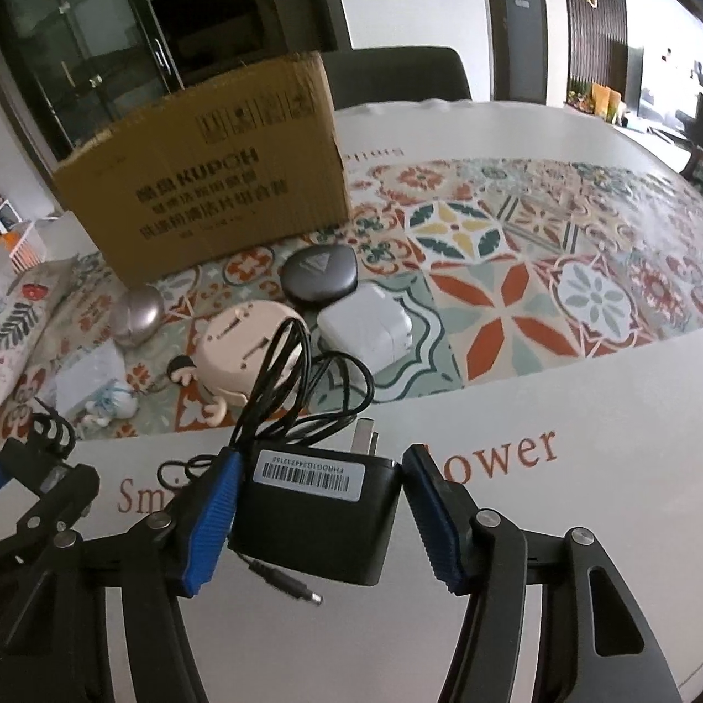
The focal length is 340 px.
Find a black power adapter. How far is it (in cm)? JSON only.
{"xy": [317, 512], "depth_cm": 9.6}
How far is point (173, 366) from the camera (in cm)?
23.0
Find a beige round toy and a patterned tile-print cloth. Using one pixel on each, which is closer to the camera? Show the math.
Beige round toy: at (225, 362), depth ≈ 18.3 cm
Patterned tile-print cloth: at (520, 267), depth ≈ 22.5 cm
Depths: 18.3 < 22.5
Closer: beige round toy
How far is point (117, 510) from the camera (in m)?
0.184
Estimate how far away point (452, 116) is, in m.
0.424
